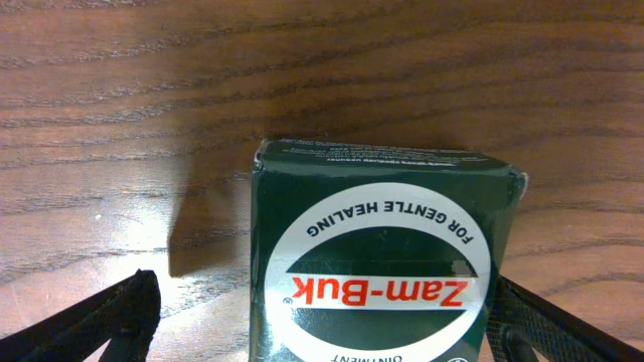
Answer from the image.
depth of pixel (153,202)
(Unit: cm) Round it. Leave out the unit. 10
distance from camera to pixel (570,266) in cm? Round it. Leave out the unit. 11
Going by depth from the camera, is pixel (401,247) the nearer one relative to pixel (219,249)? yes
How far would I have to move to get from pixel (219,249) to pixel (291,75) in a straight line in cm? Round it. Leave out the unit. 6
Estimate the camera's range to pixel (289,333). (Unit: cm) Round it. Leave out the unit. 8
